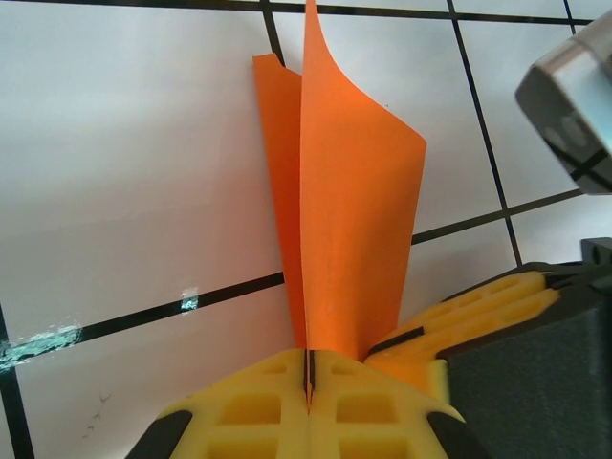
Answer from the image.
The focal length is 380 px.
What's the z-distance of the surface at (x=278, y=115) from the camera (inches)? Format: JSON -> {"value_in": 5.4}
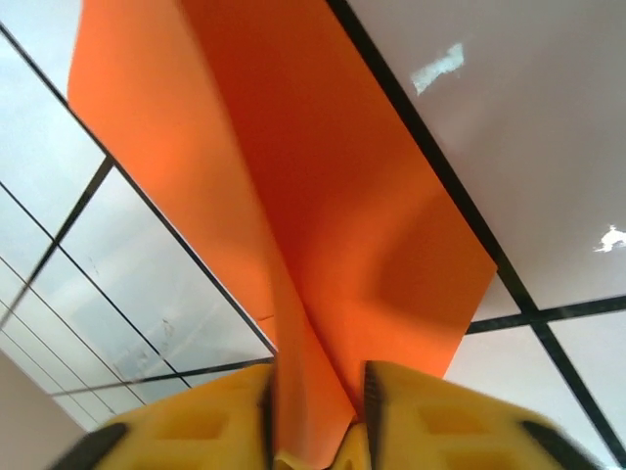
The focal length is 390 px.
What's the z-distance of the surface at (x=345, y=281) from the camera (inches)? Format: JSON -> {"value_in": 4.4}
